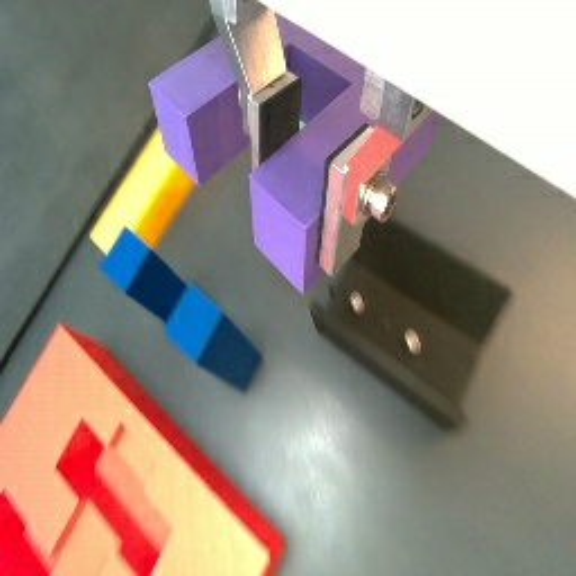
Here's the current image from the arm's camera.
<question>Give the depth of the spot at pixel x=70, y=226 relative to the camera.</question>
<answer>15.2 inches</answer>
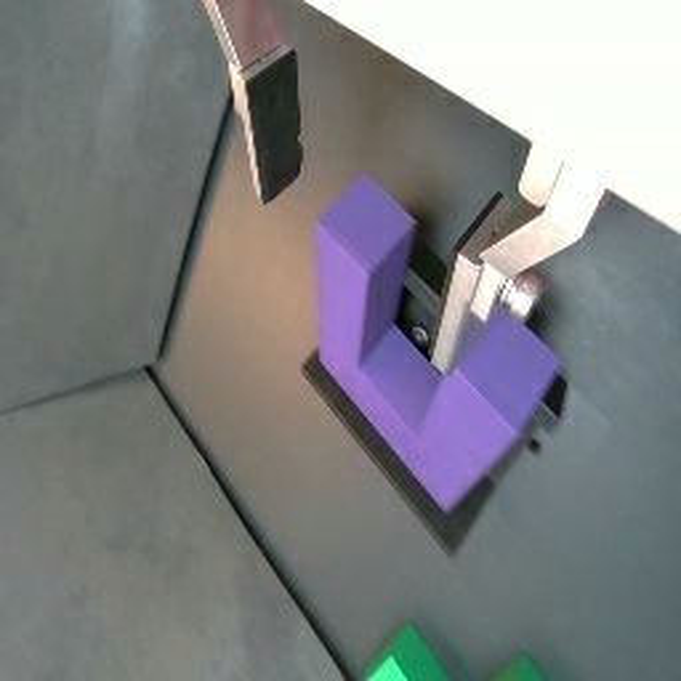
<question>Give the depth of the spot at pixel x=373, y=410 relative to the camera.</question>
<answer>9.2 inches</answer>
